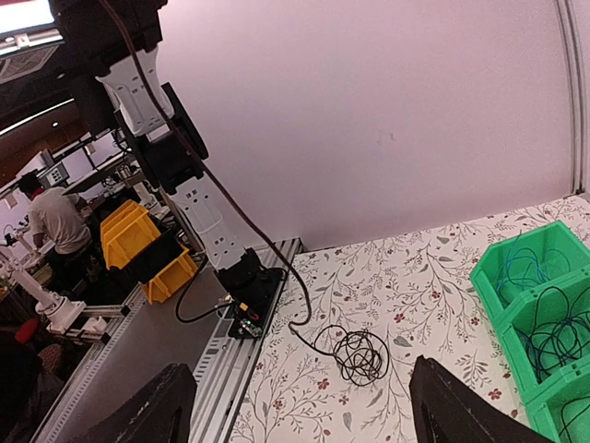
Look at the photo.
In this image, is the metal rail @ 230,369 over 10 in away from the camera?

yes

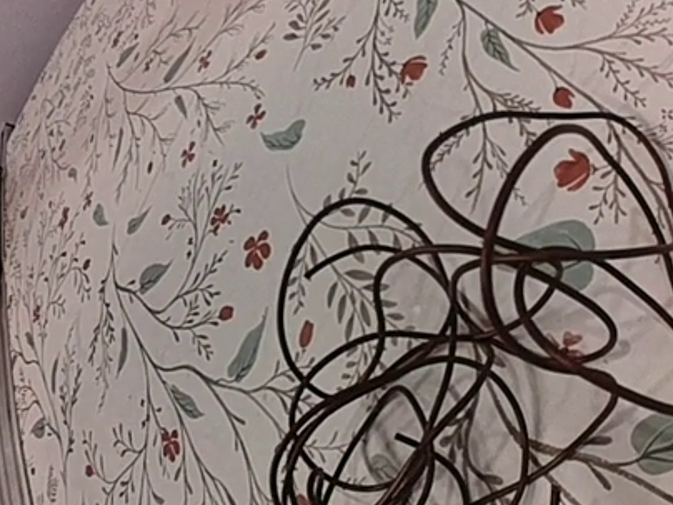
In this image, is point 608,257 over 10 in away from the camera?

no

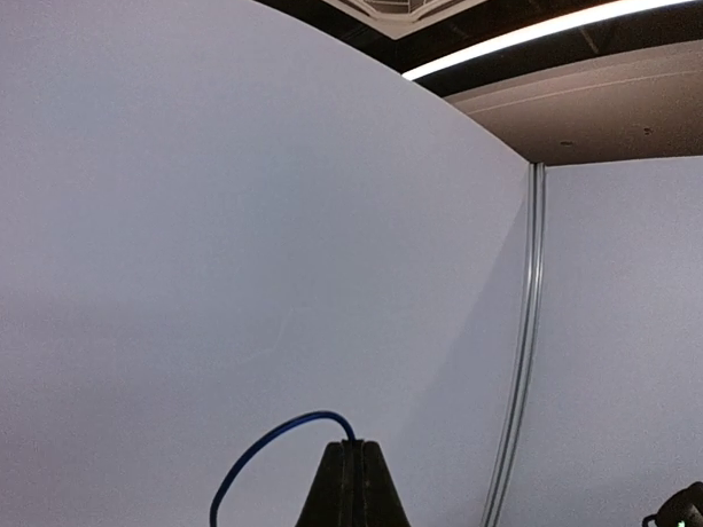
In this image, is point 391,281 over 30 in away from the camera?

no

